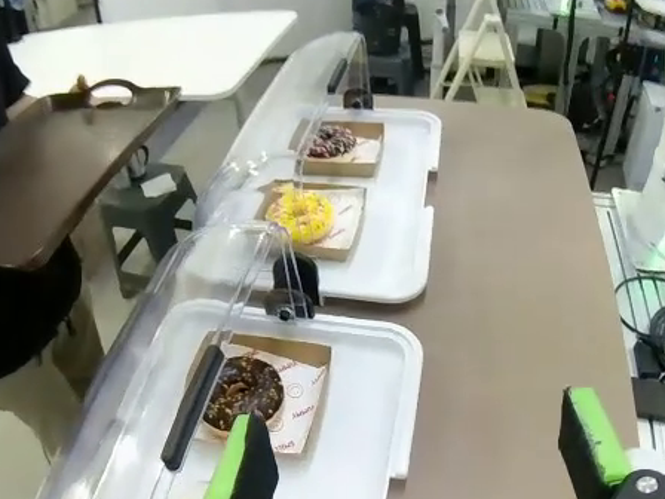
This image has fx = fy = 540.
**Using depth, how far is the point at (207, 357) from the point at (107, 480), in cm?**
11.3 cm

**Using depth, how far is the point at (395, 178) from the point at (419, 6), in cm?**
228.0 cm

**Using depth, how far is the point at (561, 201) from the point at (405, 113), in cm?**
32.8 cm

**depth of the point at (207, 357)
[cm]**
35.9 cm

